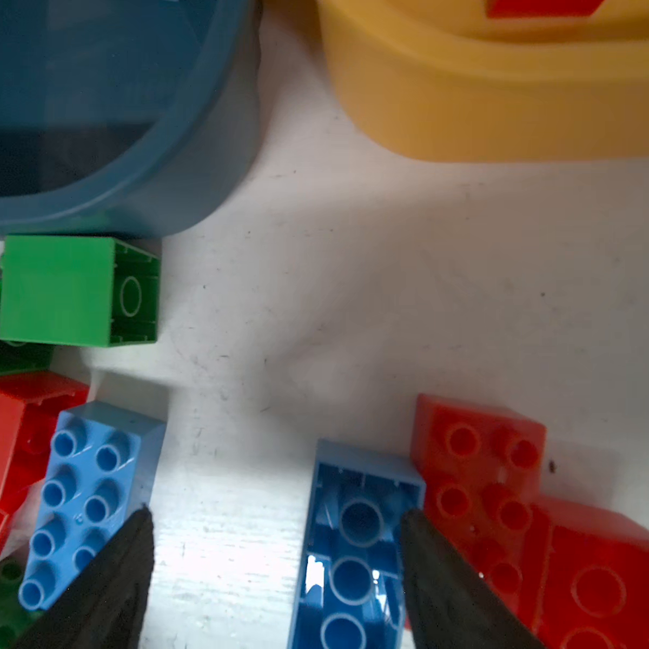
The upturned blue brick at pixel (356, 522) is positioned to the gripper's right.
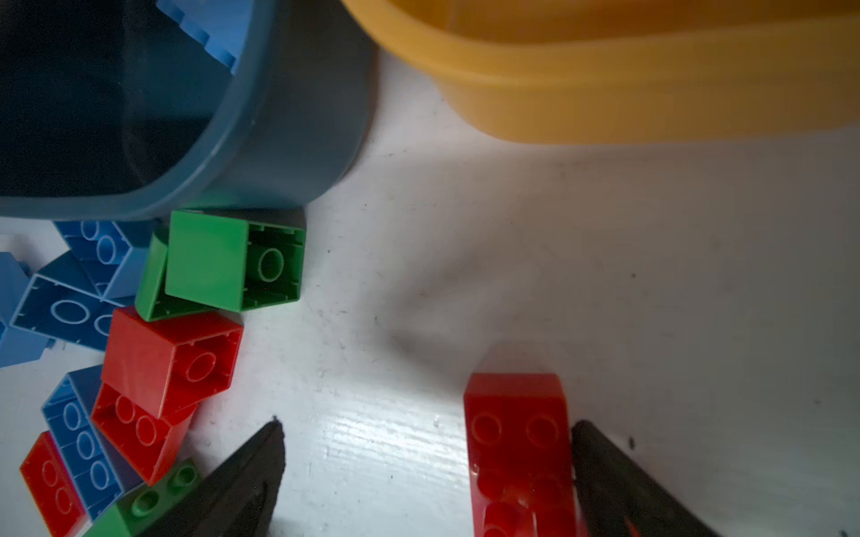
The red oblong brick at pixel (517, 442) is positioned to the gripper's right.
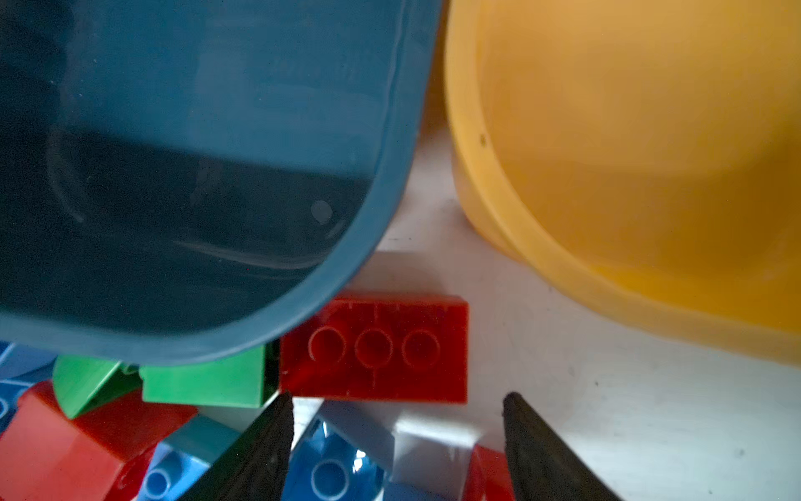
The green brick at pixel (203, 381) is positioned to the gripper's left.
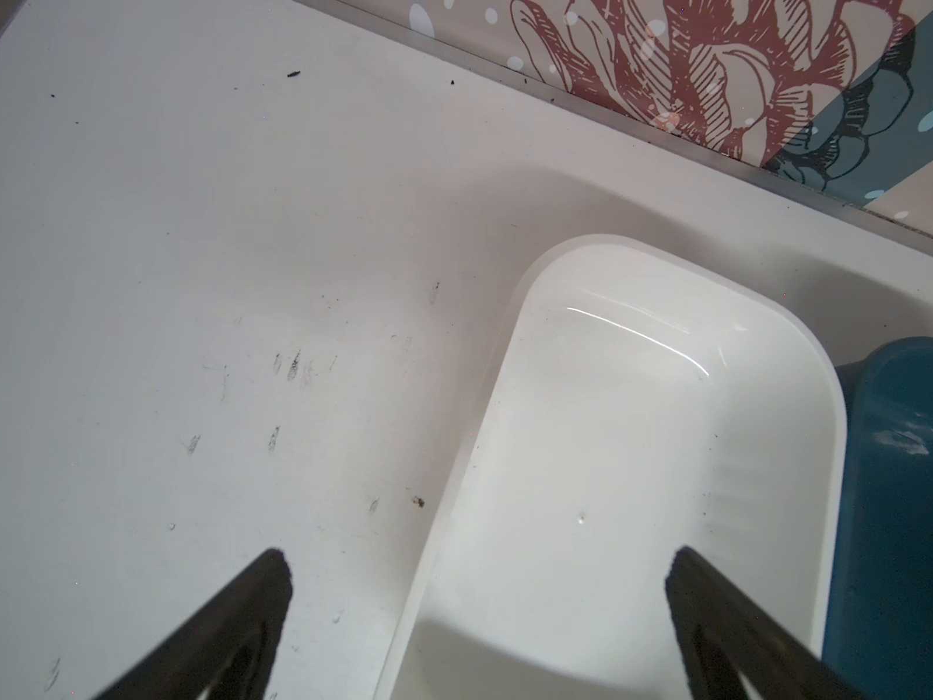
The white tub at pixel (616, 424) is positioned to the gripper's right.
